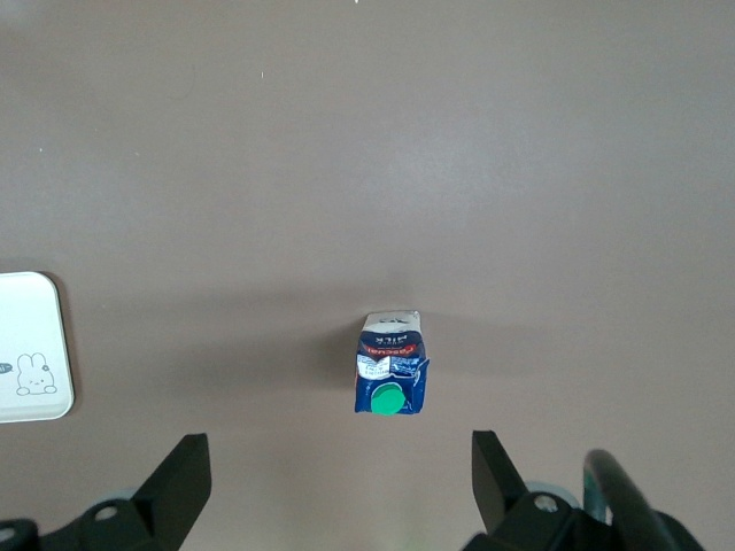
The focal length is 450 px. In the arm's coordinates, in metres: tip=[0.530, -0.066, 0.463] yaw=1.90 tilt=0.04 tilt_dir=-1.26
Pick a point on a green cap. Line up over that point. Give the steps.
Green cap: pixel (386, 402)
Going straight down, the gripper lands at: (373, 282)
Error right in the image: about 0.017 m
Error up in the image: about -0.100 m
Image right, in the arm's axes = (cos(yaw), sin(yaw)) = (cos(1.90), sin(1.90)) = (-0.323, 0.946)
Image up, in the arm's axes = (-sin(yaw), cos(yaw)) = (-0.946, -0.323)
Move = error right * image right + error up * image up = 0.017 * (-0.323, 0.946) + (-0.100) * (-0.946, -0.323) = (0.089, 0.048) m
New position = tip + move = (0.530, -0.066) + (0.089, 0.048) = (0.619, -0.018) m
Distance to move = sqrt(0.089^2 + 0.048^2) = 0.101 m
Lined up already (within 0.02 m)? 0.101 >= 0.02, so no
